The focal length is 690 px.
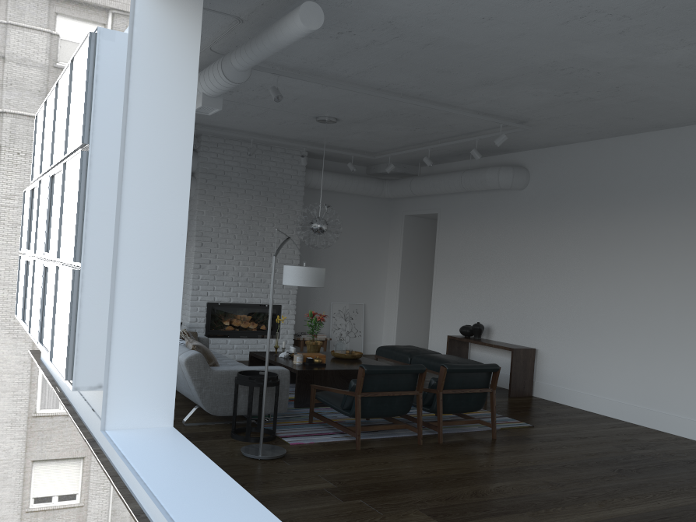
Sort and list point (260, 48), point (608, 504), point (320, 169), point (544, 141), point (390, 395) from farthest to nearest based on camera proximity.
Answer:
1. point (320, 169)
2. point (544, 141)
3. point (390, 395)
4. point (608, 504)
5. point (260, 48)

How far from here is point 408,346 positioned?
9331mm

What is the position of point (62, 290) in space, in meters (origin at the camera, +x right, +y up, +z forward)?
(-5.51, -0.57, 13.41)

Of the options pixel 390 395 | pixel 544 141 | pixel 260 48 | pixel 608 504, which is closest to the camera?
pixel 260 48

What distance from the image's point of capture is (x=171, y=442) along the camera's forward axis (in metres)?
3.33

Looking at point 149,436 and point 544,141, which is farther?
point 544,141

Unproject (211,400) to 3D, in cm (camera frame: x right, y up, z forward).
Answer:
(-116, -119, 588)

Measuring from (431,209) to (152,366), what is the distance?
800 centimetres

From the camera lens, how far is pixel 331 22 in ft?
16.2

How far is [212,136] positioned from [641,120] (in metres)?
5.70

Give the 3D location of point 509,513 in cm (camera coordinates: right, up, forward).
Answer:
(103, -161, 438)

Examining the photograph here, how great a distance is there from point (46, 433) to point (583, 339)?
11.8 metres

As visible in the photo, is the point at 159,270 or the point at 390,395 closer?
the point at 159,270

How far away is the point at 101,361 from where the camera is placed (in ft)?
15.0

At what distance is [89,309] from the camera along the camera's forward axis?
14.8 feet

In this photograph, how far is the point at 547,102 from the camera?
6.68 metres

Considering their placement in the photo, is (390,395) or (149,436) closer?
(149,436)

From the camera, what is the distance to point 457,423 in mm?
6424

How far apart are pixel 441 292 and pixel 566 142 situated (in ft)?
10.4

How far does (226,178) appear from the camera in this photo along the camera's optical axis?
1000 cm

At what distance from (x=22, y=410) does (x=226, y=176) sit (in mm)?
8156

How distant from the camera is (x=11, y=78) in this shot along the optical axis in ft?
47.1

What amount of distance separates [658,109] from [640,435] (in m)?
3.25
